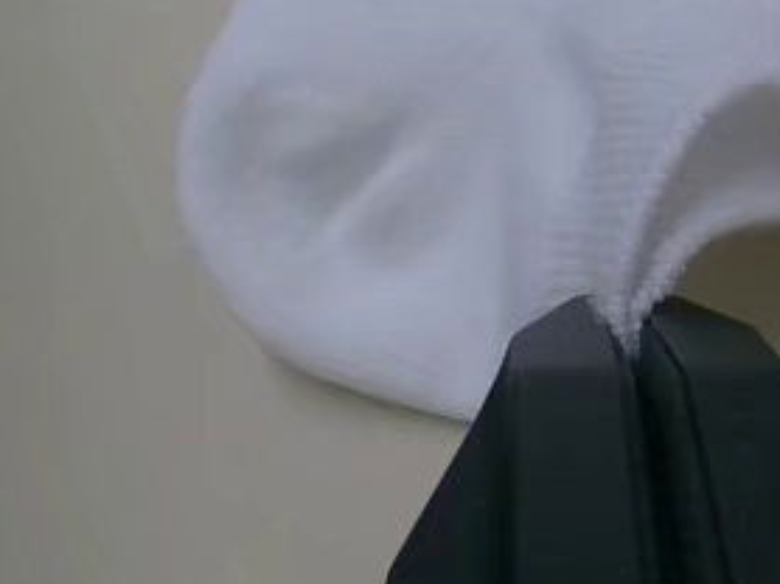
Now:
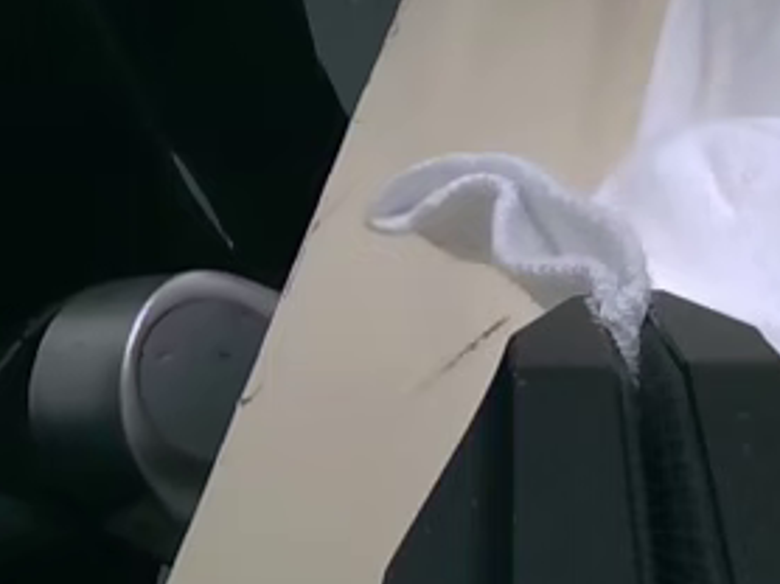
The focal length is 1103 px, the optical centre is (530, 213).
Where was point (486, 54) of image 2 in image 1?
out of view
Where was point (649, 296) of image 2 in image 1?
on the gripper
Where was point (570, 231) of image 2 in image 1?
moved
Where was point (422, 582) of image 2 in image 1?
on the gripper
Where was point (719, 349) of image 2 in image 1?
on the gripper
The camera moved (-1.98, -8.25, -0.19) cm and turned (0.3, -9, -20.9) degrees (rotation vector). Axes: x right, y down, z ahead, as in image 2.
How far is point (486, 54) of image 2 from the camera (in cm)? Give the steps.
In image 1: out of view, so can't triangulate
Estimated depth ~ 25.1 cm
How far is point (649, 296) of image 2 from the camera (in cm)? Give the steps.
In image 1: it moves with the camera, so can't triangulate
Estimated depth ~ 9.2 cm
